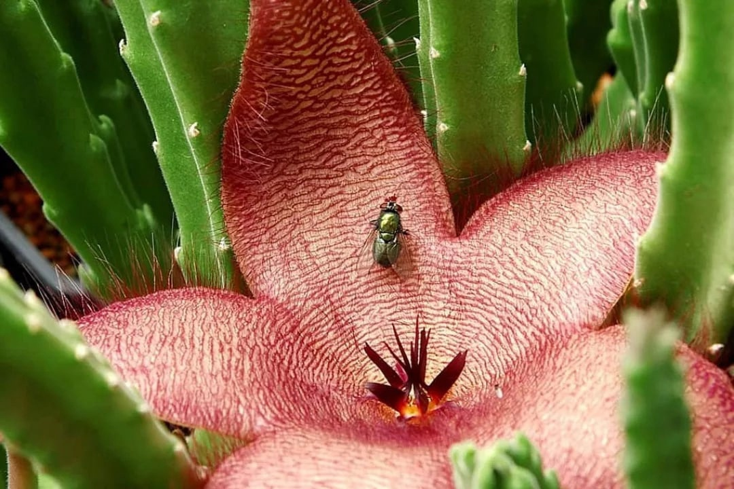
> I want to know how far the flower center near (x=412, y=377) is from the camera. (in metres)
0.160 m, roughly.
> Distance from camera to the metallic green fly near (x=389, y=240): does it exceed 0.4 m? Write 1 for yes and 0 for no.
0
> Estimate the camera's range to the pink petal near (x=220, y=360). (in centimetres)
Depth: 15.9 cm.
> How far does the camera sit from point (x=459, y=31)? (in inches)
Roughly 7.6 in from the viewpoint.
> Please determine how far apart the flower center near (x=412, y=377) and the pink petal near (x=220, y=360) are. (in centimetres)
Straight line: 2.3 cm.
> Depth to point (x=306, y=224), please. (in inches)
7.0 in or so.
